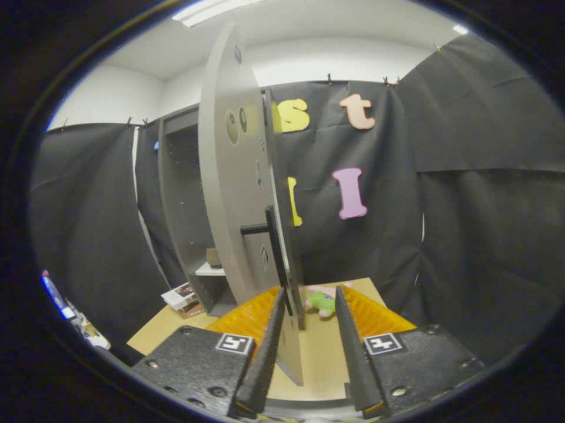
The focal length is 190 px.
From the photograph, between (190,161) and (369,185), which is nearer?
(190,161)

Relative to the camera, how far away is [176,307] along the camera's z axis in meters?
0.656

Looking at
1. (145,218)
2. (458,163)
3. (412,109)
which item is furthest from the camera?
(145,218)

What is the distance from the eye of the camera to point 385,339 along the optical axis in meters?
0.063

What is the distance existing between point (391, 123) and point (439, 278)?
3.512ft

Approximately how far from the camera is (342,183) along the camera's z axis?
945mm

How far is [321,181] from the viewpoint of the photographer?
3.159 feet

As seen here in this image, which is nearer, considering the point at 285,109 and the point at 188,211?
the point at 188,211

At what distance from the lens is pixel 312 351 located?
0.467 meters

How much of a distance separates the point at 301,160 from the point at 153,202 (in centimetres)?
98.6

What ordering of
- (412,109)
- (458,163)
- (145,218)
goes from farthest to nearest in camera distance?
1. (145,218)
2. (412,109)
3. (458,163)

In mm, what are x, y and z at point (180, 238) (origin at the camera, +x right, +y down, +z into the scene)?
(-353, 103, 580)

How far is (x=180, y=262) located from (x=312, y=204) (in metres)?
0.706

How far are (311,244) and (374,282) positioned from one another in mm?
501

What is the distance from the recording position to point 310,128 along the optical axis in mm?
943

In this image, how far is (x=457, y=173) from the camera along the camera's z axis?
1.841ft

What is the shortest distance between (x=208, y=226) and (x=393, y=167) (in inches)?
38.96

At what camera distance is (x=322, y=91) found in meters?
0.902

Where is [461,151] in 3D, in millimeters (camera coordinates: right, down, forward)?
(745, -305, 486)

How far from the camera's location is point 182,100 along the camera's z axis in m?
1.050

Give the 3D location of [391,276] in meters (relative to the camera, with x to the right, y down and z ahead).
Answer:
(0.646, 0.458, 0.948)

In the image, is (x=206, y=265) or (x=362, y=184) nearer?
(x=206, y=265)

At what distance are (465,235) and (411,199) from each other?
40.1 centimetres
